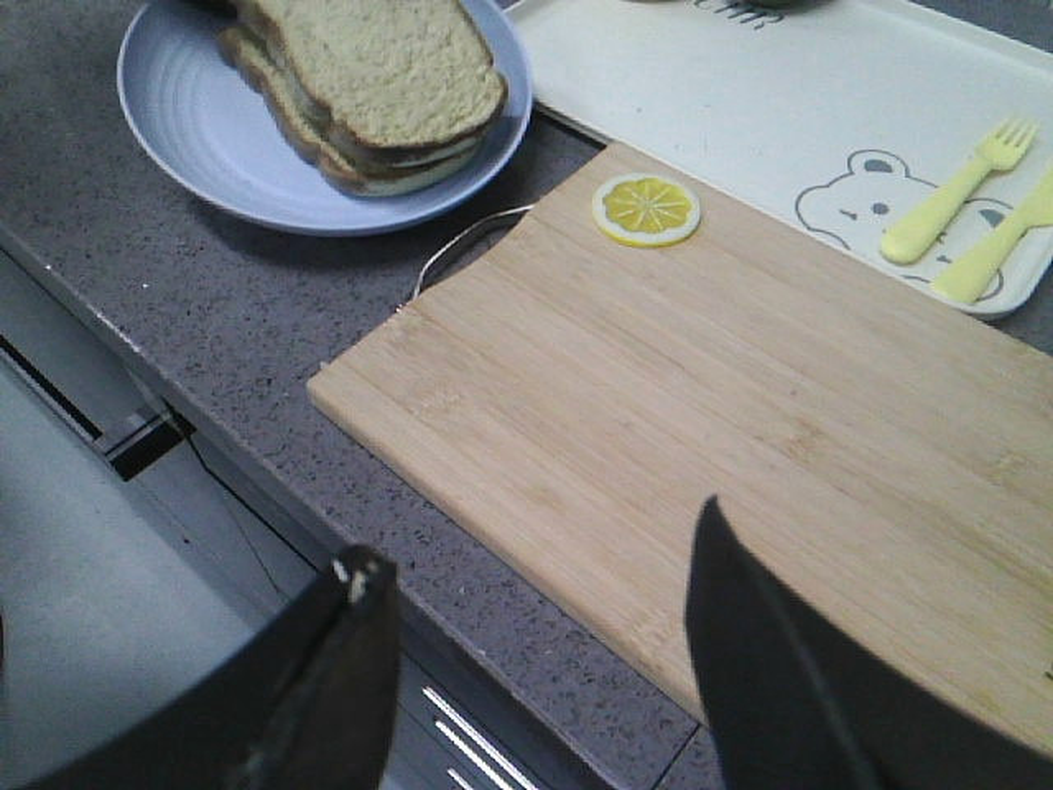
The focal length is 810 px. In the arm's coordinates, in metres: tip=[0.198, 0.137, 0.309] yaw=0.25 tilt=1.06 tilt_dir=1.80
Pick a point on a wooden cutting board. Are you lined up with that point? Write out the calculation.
Wooden cutting board: at (586, 385)
Spot straight below the gripper: below the picture
Offset right in the picture ≈ 0.029 m
Offset up in the picture ≈ 0.182 m
Picture right, in the arm's axes = (cos(yaw), sin(yaw)) = (cos(0.25), sin(0.25)) = (0.969, 0.247)
Picture up, in the arm's axes = (-sin(yaw), cos(yaw)) = (-0.247, 0.969)
Move = offset right × picture right + offset up × picture up = 0.029 × (0.969, 0.247) + 0.182 × (-0.247, 0.969) = (-0.017, 0.184) m
Target = tip + move = (0.198, 0.137) + (-0.017, 0.184) = (0.181, 0.321) m
Length of the move = √((-0.017)² + 0.184²) = 0.185 m
Lined up (within 0.02 m)? 0.185 ≥ 0.02, so no
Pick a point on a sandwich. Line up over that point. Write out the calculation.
Sandwich: at (385, 91)
Spot straight below the gripper: below the picture
Offset right in the picture ≈ -0.072 m
Offset up in the picture ≈ 0.353 m
Picture right, in the arm's axes = (cos(yaw), sin(yaw)) = (cos(0.25), sin(0.25)) = (0.969, 0.247)
Picture up, in the arm's axes = (-sin(yaw), cos(yaw)) = (-0.247, 0.969)
Move = offset right × picture right + offset up × picture up = -0.072 × (0.969, 0.247) + 0.353 × (-0.247, 0.969) = (-0.157, 0.324) m
Target = tip + move = (0.198, 0.137) + (-0.157, 0.324) = (0.041, 0.461) m
Length of the move = √((-0.157)² + 0.324²) = 0.360 m
Lined up before moving (within 0.02 m)? 0.360 ≥ 0.02, so no
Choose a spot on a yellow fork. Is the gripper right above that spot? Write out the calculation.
Yellow fork: at (912, 234)
Spot straight below the gripper: below the picture
Offset right in the picture ≈ 0.211 m
Offset up in the picture ≈ 0.287 m
Picture right, in the arm's axes = (cos(yaw), sin(yaw)) = (cos(0.25), sin(0.25)) = (0.969, 0.247)
Picture up, in the arm's axes = (-sin(yaw), cos(yaw)) = (-0.247, 0.969)
Move = offset right × picture right + offset up × picture up = 0.211 × (0.969, 0.247) + 0.287 × (-0.247, 0.969) = (0.134, 0.330) m
Target = tip + move = (0.198, 0.137) + (0.134, 0.330) = (0.332, 0.467) m
Length of the move = √(0.134² + 0.330²) = 0.356 m
Lined up (within 0.02 m)? 0.356 ≥ 0.02, so no
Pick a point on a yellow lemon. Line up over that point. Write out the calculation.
Yellow lemon: at (642, 209)
Spot straight below the gripper: below the picture
Offset right in the picture ≈ 0.066 m
Offset up in the picture ≈ 0.297 m
Picture right, in the arm's axes = (cos(yaw), sin(yaw)) = (cos(0.25), sin(0.25)) = (0.969, 0.247)
Picture up, in the arm's axes = (-sin(yaw), cos(yaw)) = (-0.247, 0.969)
Move = offset right × picture right + offset up × picture up = 0.066 × (0.969, 0.247) + 0.297 × (-0.247, 0.969) = (-0.009, 0.304) m
Target = tip + move = (0.198, 0.137) + (-0.009, 0.304) = (0.189, 0.441) m
Length of the move = √((-0.009)² + 0.304²) = 0.304 m
Lined up before moving (within 0.02 m)? 0.304 ≥ 0.02, so no
